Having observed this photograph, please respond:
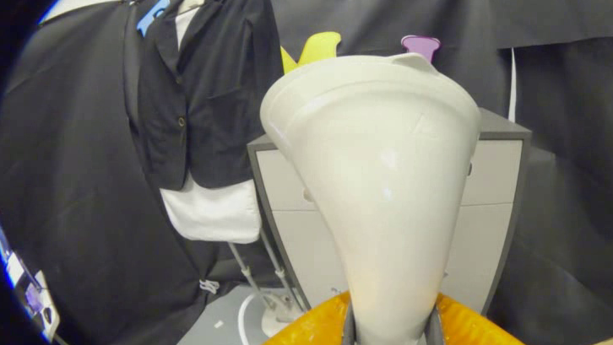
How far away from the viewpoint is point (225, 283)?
1681mm

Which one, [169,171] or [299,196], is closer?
[299,196]

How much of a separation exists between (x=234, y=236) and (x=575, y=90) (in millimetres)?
1064

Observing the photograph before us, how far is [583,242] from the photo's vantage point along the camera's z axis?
1.562ft

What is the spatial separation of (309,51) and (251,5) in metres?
0.40

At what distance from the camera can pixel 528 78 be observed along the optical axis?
0.69m

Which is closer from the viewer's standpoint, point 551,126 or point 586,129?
point 586,129

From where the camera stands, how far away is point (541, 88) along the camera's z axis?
624mm

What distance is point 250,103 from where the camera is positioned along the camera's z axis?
61.4 centimetres

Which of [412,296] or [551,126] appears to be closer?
[412,296]

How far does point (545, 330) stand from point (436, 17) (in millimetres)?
1495

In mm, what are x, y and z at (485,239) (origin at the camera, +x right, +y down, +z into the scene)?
(401, 178, 515)

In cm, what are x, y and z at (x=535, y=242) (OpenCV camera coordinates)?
(82.9, 29.8, 73.1)

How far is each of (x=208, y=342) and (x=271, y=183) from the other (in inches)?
50.15

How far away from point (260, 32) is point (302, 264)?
63.1 cm

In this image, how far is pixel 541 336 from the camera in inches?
23.37

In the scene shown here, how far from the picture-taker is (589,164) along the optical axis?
45.1 centimetres

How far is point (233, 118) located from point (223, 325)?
133.4cm

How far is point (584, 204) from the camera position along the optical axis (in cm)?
47.8

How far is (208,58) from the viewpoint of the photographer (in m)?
0.59

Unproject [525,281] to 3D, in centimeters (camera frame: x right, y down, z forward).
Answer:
(85.4, 51.5, 77.4)
